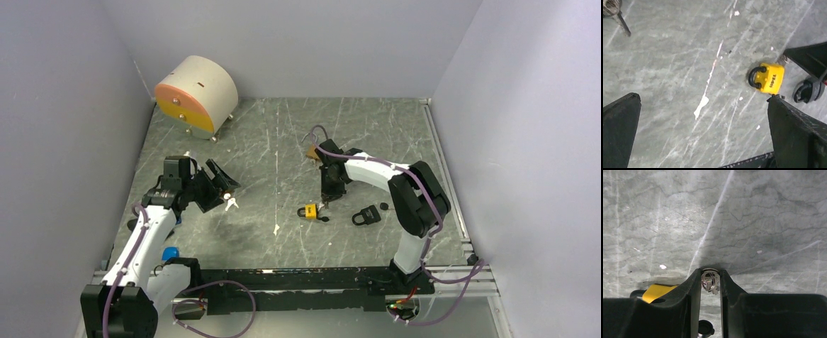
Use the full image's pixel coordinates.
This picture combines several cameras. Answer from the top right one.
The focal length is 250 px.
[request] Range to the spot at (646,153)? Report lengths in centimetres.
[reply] Around 30.7 cm
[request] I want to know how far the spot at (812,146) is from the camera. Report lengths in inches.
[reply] Around 3.3 in
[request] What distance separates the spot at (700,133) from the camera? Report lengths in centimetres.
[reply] Around 36.3 cm
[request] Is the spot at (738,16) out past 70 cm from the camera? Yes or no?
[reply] No
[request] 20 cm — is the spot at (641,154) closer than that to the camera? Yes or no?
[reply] No
